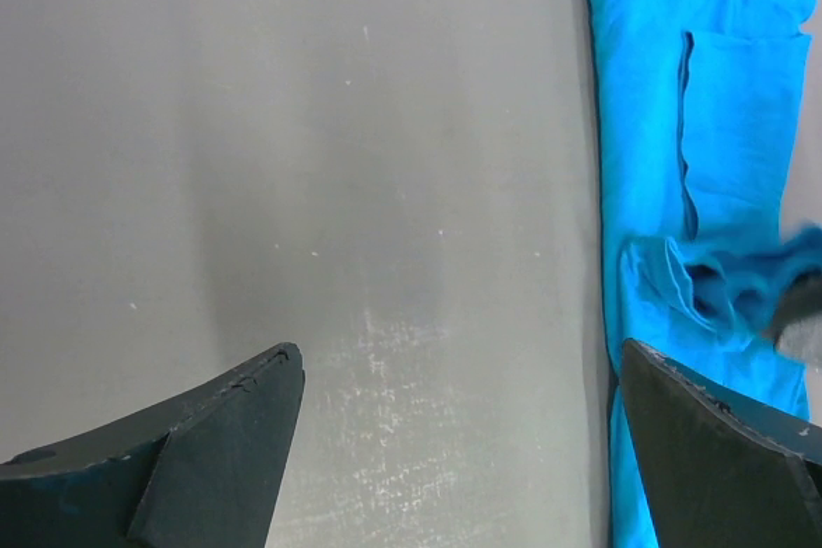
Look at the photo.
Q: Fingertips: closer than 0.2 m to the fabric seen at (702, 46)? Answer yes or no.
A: No.
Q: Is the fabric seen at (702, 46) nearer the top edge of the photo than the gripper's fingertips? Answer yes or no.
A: Yes.
